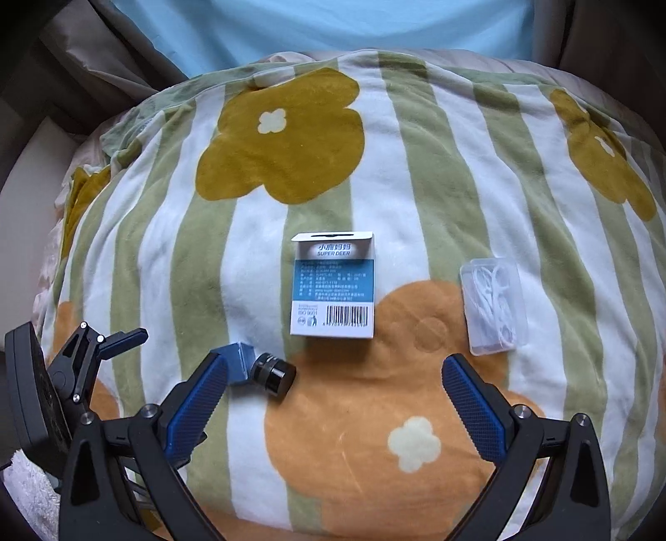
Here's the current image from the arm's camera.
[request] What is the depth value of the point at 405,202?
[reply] 24 centimeters, roughly.
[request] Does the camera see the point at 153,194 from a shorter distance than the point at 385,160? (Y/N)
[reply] N
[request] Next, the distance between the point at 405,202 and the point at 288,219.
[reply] Around 12 centimeters.
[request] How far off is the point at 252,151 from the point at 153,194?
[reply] Best guess: 18 centimeters.
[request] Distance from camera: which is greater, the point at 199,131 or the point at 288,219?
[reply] The point at 199,131 is further.
